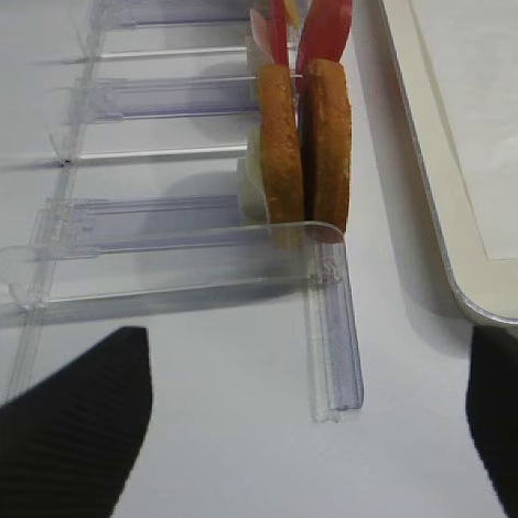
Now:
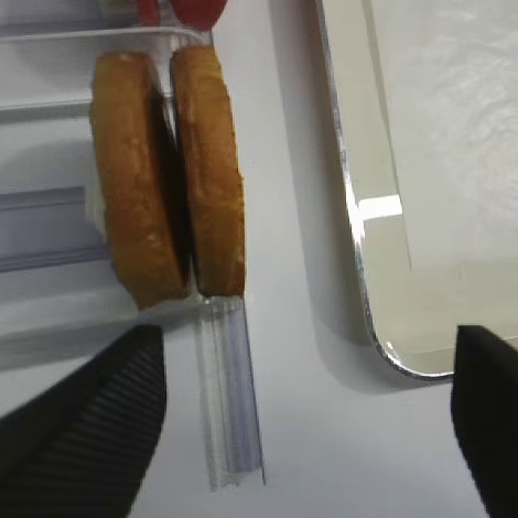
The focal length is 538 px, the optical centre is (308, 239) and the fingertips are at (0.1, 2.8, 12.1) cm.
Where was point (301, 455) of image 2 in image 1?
[396, 402]
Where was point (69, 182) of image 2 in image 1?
[222, 192]
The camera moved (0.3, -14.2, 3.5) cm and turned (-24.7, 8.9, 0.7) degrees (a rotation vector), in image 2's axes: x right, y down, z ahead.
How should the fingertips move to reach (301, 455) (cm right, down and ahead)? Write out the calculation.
Same point in image 1: (396, 402)
Lens distortion: small
Without the rotation = (396, 402) rotated by (24.7, -8.9, -0.7) degrees = (309, 163)
Parallax in y = 163 - 455 = -292 px
Pixels from centre = 163 - 239 = -76 px
Depth = (focal length * move down - pixels from centre * move ahead) / parallax = (538 * (-14.2) - (-76) * 3.5) / (-292) = (-7639.6 - (-266)) / (-292) = -7373.6 / (-292) = 25.3 cm
Right of the camera = (x - centre x) * depth / focal length = (301 - 308) * 25.3 / 538 = -0.3 cm
Down from the camera = (y - centre y) * depth / focal length = (455 - 239) * 25.3 / 538 = 10.2 cm
Offset = (right, down, depth) - fingertips = (-0.3, 10.2, 25.3) - (0.1, 2.8, 12.1) = (-0.4, 7.4, 13.2) cm
Would closing now pinch that exact spot? no
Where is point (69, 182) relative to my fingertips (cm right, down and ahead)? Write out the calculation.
Same point in image 1: (222, 192)
Lens distortion: small
Without the rotation = (222, 192) rotated by (24.7, -8.9, -0.7) degrees = (110, -74)
Parallax in y = -74 - 182 = -256 px
Pixels from centre = -74 - 239 = -313 px
Depth = (focal length * move down - pixels from centre * move ahead) / parallax = (538 * (-14.2) - (-313) * 3.5) / (-256) = (-7639.6 - (-1095.5)) / (-256) = -6544.1 / (-256) = 25.6 cm
Right of the camera = (x - centre x) * depth / focal length = (69 - 308) * 25.6 / 538 = -11.4 cm
Down from the camera = (y - centre y) * depth / focal length = (182 - 239) * 25.6 / 538 = -2.7 cm
Offset = (right, down, depth) - fingertips = (-11.4, -2.7, 25.6) - (0.1, 2.8, 12.1) = (-11.5, -5.5, 13.5) cm
Would closing now pinch that exact spot? no
